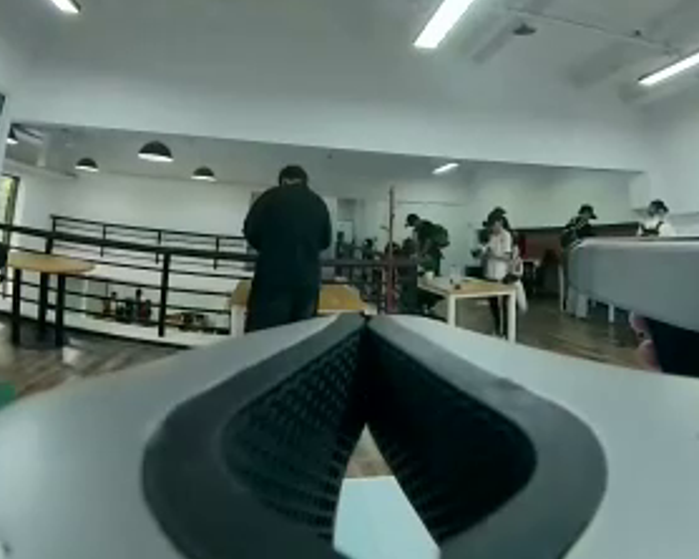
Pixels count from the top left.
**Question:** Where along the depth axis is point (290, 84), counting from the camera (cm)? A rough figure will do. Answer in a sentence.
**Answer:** Looking through the camera, point (290, 84) is about 369 centimeters away.

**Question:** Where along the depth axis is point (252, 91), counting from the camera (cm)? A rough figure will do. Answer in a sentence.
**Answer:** Looking through the camera, point (252, 91) is about 365 centimeters away.

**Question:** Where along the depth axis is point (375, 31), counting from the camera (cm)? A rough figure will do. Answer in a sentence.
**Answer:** Looking through the camera, point (375, 31) is about 357 centimeters away.

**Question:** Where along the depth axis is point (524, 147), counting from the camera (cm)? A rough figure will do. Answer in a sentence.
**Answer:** Looking through the camera, point (524, 147) is about 418 centimeters away.

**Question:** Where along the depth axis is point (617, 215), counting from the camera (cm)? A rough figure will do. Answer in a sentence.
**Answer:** Looking through the camera, point (617, 215) is about 543 centimeters away.

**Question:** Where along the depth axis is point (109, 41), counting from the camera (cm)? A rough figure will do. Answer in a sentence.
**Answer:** Looking through the camera, point (109, 41) is about 330 centimeters away.

